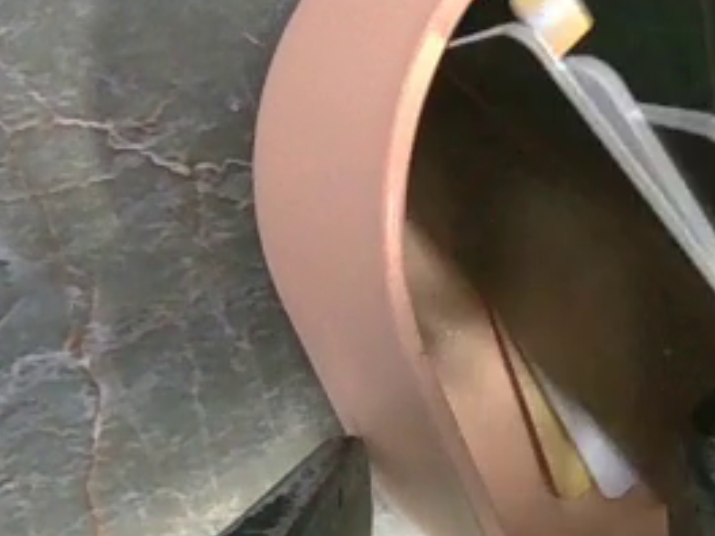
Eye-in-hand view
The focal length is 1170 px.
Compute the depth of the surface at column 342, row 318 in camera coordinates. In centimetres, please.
13.2 centimetres
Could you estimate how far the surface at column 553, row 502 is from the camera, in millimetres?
159 millimetres
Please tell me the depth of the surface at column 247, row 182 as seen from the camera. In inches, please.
6.0 inches
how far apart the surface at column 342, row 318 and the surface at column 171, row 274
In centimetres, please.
2.8 centimetres
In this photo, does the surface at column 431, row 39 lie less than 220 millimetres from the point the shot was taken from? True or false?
true
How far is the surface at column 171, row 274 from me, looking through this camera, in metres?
0.150 metres
